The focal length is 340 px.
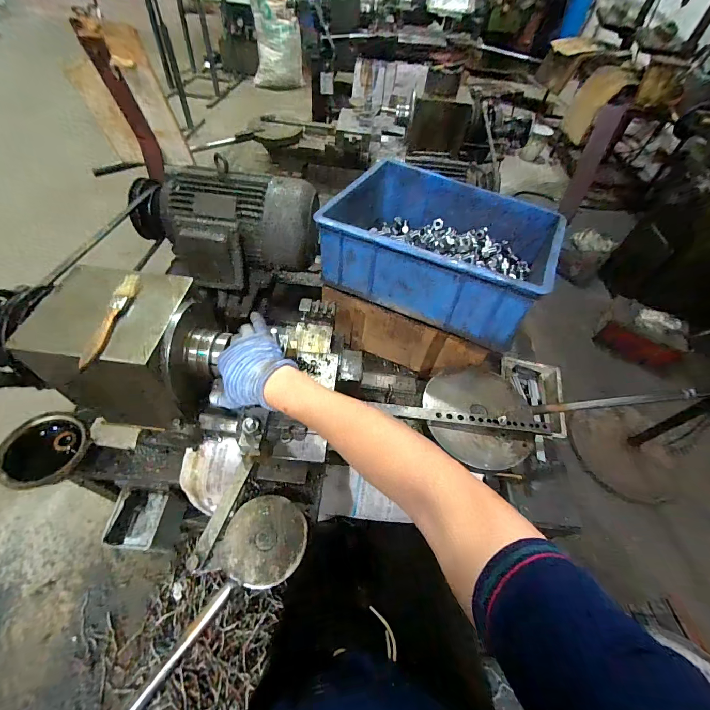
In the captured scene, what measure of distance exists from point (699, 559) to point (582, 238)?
1.725 metres

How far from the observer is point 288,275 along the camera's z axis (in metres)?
0.953

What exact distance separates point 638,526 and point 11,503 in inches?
91.35

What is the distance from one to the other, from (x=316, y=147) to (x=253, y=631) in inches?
59.78

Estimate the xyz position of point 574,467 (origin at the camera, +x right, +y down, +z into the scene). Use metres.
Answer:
(0.943, 0.484, 1.456)

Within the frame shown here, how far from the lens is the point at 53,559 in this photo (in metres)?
1.116

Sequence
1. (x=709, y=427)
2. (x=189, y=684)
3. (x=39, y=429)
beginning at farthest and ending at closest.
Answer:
(x=709, y=427) > (x=189, y=684) > (x=39, y=429)

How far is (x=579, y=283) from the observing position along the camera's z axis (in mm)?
2181

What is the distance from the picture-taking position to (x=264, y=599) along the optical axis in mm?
1003

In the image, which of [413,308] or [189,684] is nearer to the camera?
[413,308]

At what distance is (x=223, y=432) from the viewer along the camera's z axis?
1.829 feet

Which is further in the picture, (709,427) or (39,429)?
(709,427)

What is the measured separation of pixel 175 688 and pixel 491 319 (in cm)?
127.0

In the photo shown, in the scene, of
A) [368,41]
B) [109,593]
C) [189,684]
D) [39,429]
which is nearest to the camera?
[39,429]

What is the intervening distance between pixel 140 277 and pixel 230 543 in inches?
14.86

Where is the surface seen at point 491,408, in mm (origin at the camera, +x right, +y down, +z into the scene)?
(233, 91, 580)

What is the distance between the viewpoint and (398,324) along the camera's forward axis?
27.18 inches

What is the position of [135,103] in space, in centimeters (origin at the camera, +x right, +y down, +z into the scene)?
(-48.3, -55.2, 74.5)

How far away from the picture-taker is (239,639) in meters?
0.962

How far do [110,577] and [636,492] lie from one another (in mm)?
2030

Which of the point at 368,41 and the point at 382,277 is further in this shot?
the point at 368,41

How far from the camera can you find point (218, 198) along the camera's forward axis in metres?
0.656

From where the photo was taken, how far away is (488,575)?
22.5 cm
